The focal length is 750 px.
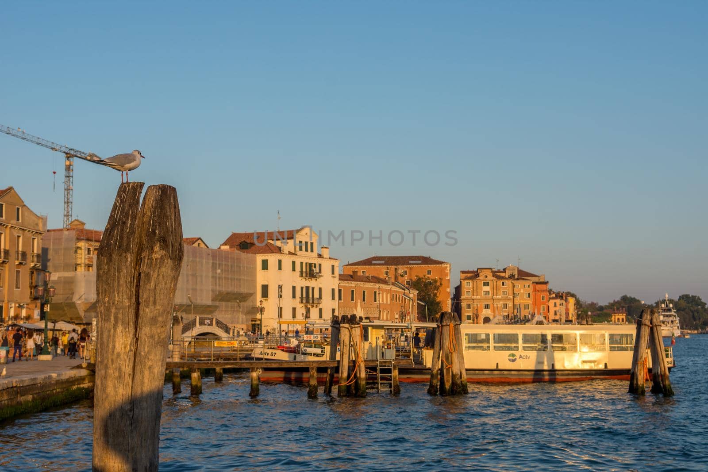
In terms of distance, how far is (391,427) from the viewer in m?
23.0

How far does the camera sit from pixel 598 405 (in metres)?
28.3

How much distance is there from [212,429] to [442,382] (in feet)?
33.1

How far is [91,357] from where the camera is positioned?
95.5 ft

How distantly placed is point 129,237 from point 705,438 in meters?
20.6

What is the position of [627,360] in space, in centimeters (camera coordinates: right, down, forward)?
(1363, 622, 3731)

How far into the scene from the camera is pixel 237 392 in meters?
33.8

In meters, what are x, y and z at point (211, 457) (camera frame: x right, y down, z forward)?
(-3.47, 5.38, 18.19)

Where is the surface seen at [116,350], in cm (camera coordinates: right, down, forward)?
(-186, 89, 586)

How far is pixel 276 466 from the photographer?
17375mm

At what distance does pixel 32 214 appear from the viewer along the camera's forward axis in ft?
170

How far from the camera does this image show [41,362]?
3238 centimetres

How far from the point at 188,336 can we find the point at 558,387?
84.6ft

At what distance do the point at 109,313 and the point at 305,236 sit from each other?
72.0m

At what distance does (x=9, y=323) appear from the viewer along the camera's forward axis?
44.4 meters

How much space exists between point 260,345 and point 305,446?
24564 millimetres

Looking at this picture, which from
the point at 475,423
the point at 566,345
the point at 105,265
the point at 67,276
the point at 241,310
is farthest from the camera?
the point at 241,310

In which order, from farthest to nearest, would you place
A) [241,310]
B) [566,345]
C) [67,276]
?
[241,310] > [67,276] > [566,345]

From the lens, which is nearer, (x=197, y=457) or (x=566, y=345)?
(x=197, y=457)

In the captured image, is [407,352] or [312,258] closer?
[407,352]

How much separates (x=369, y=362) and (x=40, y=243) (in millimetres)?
31930

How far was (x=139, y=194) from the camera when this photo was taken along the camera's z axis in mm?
6242

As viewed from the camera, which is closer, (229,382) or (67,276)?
(229,382)
